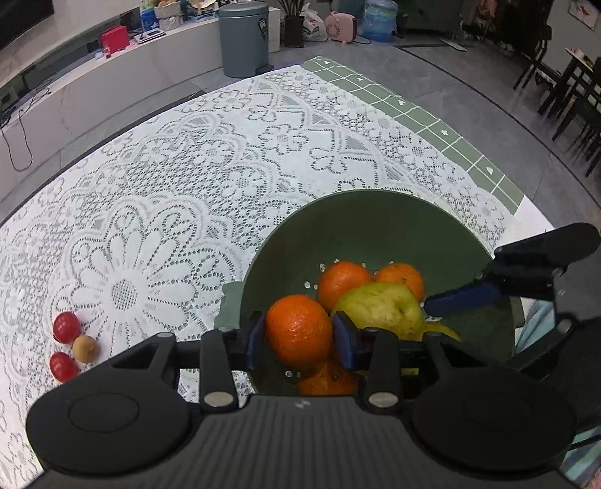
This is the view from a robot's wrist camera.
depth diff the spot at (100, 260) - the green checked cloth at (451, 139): -14.1 cm.
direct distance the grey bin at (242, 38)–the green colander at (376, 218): 134.1 cm.
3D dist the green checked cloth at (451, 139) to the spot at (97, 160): 57.5 cm.
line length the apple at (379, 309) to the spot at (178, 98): 142.4 cm.
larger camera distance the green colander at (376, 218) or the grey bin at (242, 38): The grey bin.
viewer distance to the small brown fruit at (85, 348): 19.1 cm.
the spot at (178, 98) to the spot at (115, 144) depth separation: 79.2 cm.
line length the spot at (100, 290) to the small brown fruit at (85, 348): 7.0 cm.
